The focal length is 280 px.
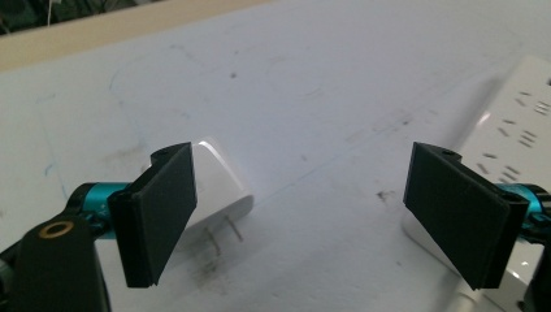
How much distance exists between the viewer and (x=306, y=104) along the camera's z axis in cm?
23.2

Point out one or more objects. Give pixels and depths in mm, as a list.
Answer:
- adapter (216, 182): 162 mm

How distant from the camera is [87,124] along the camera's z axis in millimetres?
203

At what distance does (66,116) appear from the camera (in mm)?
205

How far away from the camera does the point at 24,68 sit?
23.0cm

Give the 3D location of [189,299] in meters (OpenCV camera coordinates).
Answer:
(-0.045, 0.074, 0.144)

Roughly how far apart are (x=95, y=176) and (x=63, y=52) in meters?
0.147

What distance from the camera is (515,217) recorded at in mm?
65

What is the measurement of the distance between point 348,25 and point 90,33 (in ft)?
0.863

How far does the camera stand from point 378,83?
0.255m

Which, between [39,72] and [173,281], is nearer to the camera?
[173,281]

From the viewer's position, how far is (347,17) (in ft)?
1.040

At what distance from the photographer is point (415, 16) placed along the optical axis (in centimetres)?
33.2

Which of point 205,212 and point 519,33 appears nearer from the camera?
point 205,212

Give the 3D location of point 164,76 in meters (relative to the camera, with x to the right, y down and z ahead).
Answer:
(-0.094, -0.068, 0.239)

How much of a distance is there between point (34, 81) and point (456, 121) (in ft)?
1.135

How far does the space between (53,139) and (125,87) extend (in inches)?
2.51
